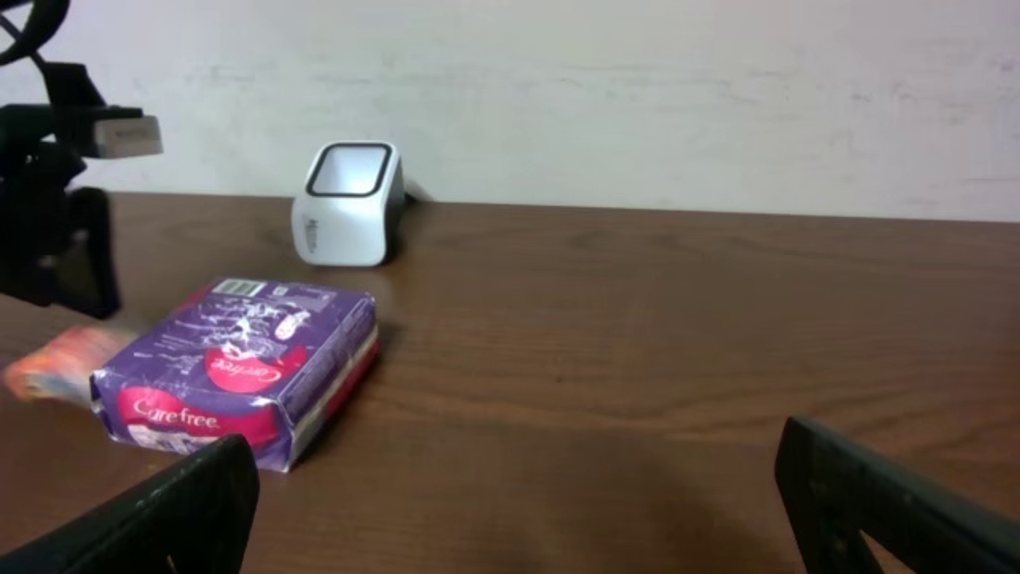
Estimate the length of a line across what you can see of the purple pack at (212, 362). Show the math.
Physical size ≈ 12.9 cm
Opposite edges: (128, 347), (351, 387)
Apparent size = √((351 - 128)² + (387 - 347)²) = 227 px
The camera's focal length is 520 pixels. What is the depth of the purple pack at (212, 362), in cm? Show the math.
Distance = focal length × physical size / apparent size = 520 × 12.9 / 227 = 29.6 cm
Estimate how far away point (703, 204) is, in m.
0.588
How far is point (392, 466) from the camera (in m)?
0.294
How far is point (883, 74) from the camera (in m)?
0.503
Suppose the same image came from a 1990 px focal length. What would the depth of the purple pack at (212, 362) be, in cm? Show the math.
Distance = focal length × physical size / apparent size = 1990 × 12.9 / 227 = 113.1 cm
